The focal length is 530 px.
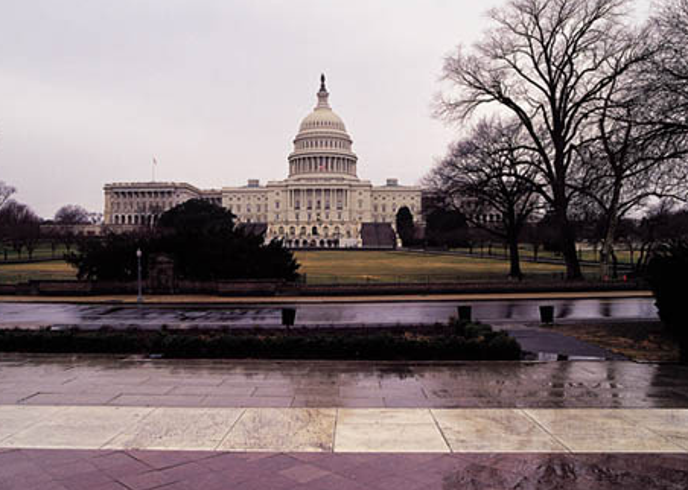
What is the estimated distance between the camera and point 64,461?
631 cm

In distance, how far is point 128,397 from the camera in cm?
948

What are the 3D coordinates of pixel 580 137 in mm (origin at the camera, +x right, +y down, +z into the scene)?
(15218, -6843, 34869)

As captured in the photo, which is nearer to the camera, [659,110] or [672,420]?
[672,420]

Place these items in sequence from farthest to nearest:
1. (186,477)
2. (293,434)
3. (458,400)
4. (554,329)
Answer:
(554,329) > (458,400) > (293,434) > (186,477)

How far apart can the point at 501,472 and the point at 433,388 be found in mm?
4258

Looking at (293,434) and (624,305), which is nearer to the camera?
(293,434)

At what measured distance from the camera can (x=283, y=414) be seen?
8.40 metres

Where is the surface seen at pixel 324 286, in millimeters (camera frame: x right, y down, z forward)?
(-1195, 2658, 33207)

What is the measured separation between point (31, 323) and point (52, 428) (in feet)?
55.9

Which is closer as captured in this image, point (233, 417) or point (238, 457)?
point (238, 457)

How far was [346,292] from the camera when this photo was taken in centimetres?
3277

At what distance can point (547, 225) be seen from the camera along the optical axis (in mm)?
64367

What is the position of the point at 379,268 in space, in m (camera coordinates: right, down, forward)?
(3.59, 2.45, 53.62)

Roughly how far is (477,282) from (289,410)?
28404 mm

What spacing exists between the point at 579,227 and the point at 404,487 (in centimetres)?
6336

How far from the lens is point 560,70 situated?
34.2 metres

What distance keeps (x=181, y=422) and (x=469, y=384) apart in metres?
5.67

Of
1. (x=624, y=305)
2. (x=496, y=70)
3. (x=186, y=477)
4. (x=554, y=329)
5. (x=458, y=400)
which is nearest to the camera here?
(x=186, y=477)

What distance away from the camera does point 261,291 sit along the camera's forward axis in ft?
109

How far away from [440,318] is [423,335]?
334 inches

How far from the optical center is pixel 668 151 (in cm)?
2312

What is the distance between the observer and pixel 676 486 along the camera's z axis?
18.5 feet
